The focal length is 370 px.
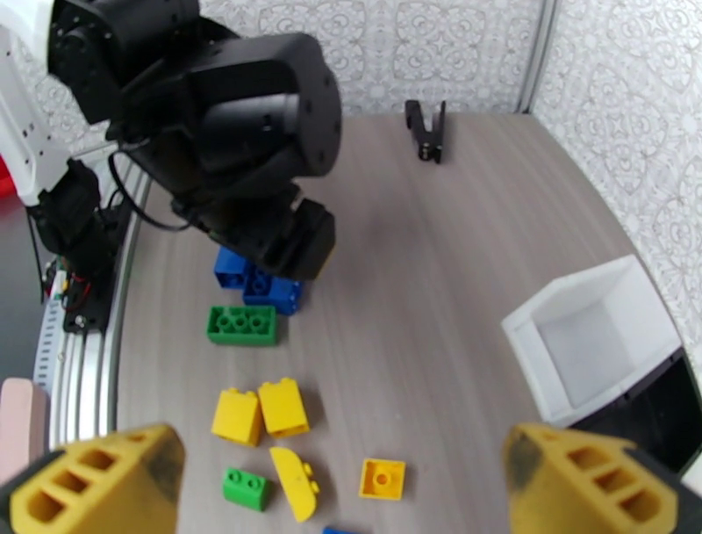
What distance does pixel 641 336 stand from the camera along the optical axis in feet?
0.982

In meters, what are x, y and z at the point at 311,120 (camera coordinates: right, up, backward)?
(-0.015, 0.065, -0.150)

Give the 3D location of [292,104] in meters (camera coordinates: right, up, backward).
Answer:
(-0.022, 0.067, -0.137)

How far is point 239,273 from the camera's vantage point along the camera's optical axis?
0.348m

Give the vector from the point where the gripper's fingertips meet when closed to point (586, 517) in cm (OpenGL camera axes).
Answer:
(4.7, -0.2, 4.2)

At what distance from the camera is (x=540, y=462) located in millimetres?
71

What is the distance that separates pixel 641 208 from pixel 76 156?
1045 mm

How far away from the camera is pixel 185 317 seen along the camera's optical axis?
352mm

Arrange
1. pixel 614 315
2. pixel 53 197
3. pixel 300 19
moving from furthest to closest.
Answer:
pixel 300 19, pixel 614 315, pixel 53 197

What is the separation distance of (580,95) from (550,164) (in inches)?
6.72

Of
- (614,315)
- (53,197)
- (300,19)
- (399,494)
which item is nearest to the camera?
(399,494)

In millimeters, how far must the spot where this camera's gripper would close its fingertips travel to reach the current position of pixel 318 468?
218

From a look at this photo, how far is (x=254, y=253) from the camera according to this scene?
0.801 ft

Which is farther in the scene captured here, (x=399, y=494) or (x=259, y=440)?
(x=259, y=440)

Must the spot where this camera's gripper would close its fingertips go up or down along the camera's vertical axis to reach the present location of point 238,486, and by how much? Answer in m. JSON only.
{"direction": "down", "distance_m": 0.118}

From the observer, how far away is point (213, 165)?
16.6cm

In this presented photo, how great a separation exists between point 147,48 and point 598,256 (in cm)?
52.7

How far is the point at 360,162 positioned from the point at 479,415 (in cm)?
36.1

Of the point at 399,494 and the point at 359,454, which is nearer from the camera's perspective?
the point at 399,494

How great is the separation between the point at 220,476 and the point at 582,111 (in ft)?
2.479

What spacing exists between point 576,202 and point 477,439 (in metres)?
0.394

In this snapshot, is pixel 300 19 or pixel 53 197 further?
pixel 300 19

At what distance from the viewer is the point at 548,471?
0.217 ft

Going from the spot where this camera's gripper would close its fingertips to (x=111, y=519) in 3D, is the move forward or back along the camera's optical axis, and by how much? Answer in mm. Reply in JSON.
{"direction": "back", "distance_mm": 42}

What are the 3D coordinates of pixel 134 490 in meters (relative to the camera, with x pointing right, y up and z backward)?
(-0.049, -0.051, -0.061)

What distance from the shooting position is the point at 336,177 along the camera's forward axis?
1.564 feet

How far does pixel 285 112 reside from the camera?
0.138 m
